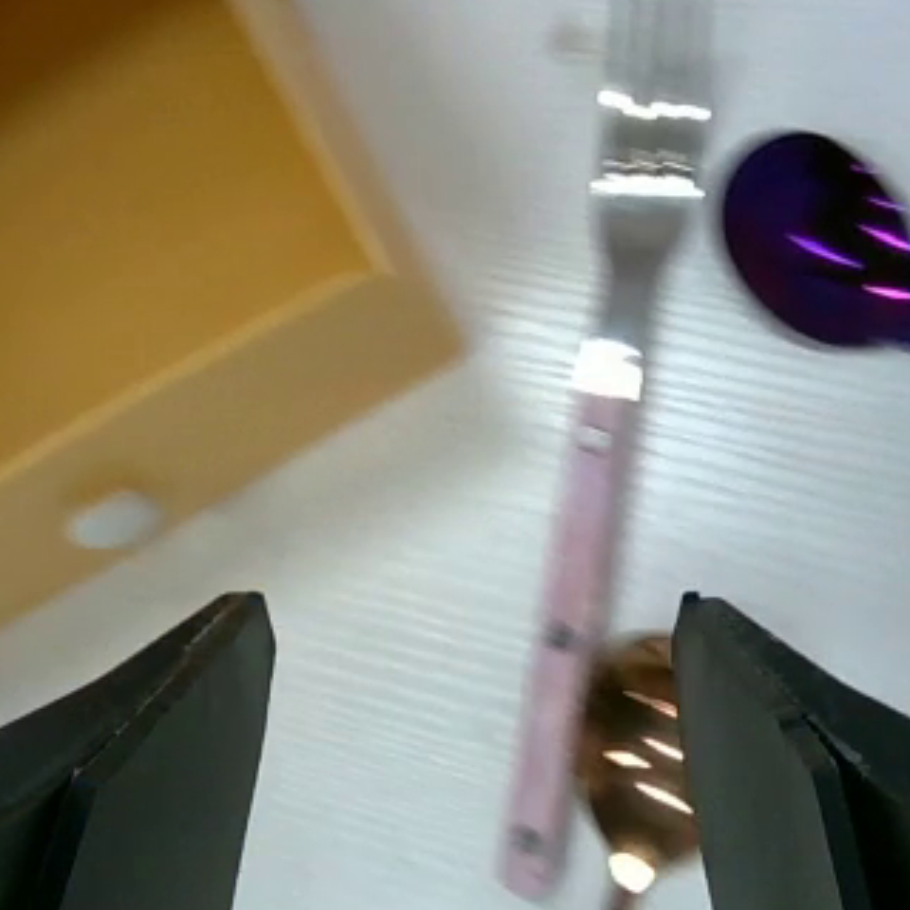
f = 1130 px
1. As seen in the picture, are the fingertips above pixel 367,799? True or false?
True.
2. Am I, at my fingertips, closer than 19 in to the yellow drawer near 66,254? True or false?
true
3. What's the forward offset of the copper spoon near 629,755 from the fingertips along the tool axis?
2.4 cm or so.
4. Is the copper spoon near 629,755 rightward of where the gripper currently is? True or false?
true
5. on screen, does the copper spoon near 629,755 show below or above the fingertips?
In the photo, the copper spoon near 629,755 is below the fingertips.
